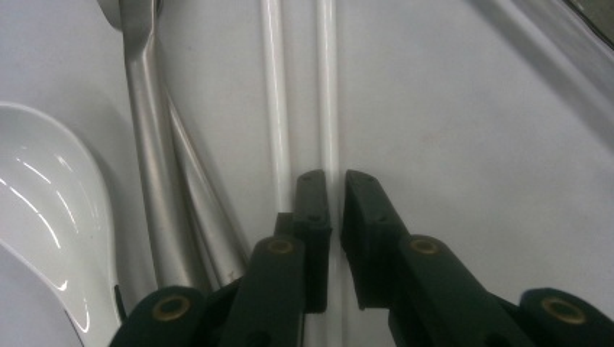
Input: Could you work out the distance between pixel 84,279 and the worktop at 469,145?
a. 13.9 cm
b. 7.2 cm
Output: a
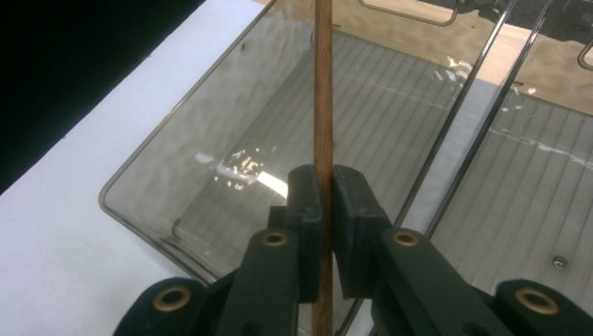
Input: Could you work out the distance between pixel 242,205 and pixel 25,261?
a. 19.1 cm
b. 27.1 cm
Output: a
